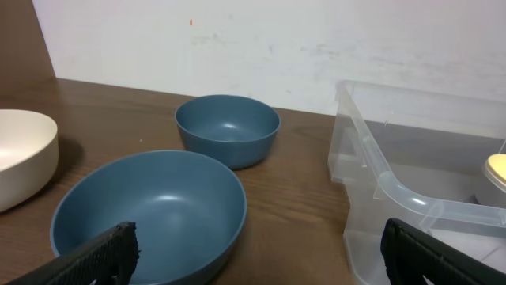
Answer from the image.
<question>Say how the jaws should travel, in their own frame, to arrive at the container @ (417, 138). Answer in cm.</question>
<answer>Right: 27 cm, down: 11 cm and forward: 31 cm.</answer>
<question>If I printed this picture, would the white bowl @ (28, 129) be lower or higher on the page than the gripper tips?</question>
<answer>Higher.</answer>
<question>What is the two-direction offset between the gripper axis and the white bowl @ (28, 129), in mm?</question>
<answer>Left: 308 mm and down: 64 mm.</answer>
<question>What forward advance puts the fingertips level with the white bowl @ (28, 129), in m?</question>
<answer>Roughly 0.25 m.</answer>
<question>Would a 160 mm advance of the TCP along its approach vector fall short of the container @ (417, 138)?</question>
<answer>Yep.</answer>
